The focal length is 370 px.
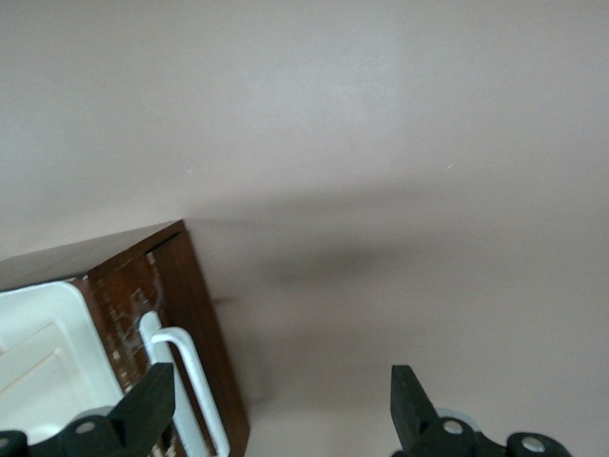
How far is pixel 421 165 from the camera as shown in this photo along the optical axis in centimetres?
46.1

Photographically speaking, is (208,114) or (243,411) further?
(243,411)

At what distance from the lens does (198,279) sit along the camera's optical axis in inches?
19.45

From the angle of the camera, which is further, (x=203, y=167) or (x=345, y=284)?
(x=345, y=284)

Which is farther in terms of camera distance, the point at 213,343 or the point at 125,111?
the point at 213,343

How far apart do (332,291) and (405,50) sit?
0.316 meters

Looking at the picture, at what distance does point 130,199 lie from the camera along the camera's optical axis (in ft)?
1.616

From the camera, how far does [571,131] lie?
442 mm

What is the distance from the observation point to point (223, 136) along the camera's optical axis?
0.464 metres

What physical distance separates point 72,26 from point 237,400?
1.751ft

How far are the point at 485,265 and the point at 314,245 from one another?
0.231 meters

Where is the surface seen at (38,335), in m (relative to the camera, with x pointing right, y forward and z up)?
(-0.188, 0.256, -0.071)

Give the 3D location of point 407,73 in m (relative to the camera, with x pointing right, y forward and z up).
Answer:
(0.118, 0.433, 0.189)

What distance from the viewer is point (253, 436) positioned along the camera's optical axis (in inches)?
23.25

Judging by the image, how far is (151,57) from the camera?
44.2cm

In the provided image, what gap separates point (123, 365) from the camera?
1.049ft

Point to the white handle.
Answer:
(199, 380)

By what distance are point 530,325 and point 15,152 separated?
2.414 ft
